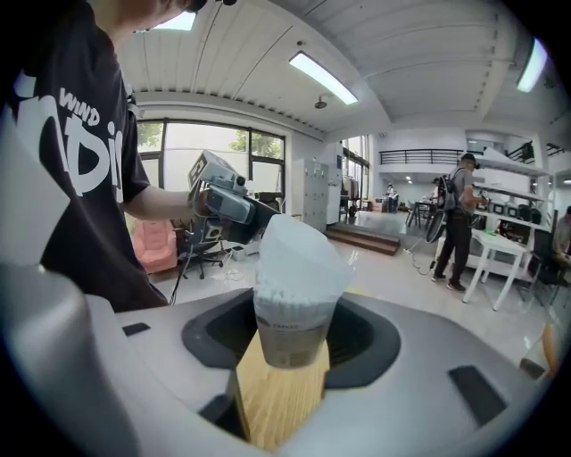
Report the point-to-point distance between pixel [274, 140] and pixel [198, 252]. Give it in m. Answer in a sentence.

The distance from pixel [274, 140] to pixel [198, 252] is 2.99 meters.

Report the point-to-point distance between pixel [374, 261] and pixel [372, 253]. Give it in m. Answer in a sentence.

The distance from pixel [374, 261] to pixel [372, 253] is 0.34 meters.

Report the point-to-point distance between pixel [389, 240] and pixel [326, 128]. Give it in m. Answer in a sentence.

The distance from pixel [389, 240] to pixel [326, 128] is 3.28 meters.

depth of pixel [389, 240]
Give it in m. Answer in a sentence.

Along the camera's viewing axis, pixel [389, 240] is 2.45 meters out.

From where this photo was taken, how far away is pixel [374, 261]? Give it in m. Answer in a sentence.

The camera depth at pixel [374, 261] is 2.08 meters.

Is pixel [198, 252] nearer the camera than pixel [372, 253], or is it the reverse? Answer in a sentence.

Of pixel [198, 252] and pixel [372, 253], the shallower in depth is pixel [198, 252].

